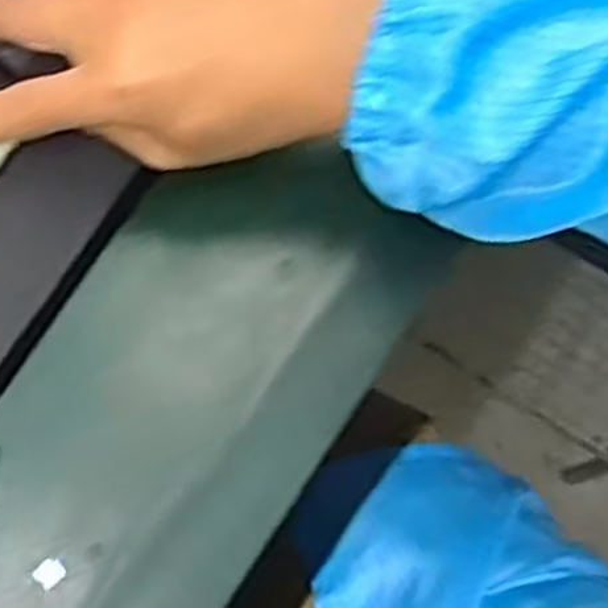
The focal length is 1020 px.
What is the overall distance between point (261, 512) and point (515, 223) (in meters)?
0.151

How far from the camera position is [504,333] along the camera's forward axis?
1083 mm

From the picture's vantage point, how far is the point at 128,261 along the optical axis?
1.443 ft

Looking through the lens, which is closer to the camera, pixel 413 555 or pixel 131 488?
pixel 131 488

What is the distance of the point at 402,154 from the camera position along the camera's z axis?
0.388 metres

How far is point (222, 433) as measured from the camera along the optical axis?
1.380 ft

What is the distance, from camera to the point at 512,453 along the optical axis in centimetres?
114.3

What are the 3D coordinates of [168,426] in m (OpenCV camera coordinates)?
(-0.057, 0.052, 0.422)

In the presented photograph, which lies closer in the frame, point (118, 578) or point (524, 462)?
point (118, 578)

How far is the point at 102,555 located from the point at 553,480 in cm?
82.0

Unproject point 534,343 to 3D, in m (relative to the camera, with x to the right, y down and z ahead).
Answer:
(0.232, 0.041, 1.075)

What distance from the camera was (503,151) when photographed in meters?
0.379

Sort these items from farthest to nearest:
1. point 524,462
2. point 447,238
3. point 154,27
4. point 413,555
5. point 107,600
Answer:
point 524,462, point 413,555, point 447,238, point 107,600, point 154,27

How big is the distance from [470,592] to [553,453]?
0.559 m

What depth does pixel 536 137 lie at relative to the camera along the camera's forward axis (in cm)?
37.9

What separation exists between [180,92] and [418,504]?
1.163 ft

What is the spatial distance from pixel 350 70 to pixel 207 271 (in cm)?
11.1

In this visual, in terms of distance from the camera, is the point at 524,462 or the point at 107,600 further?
the point at 524,462

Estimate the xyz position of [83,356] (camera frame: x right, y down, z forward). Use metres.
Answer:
(-0.094, 0.023, 0.428)

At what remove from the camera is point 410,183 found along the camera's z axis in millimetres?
397

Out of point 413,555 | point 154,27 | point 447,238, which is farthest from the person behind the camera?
point 413,555

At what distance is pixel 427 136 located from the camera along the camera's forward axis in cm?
37.6

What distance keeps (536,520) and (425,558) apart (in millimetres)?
83
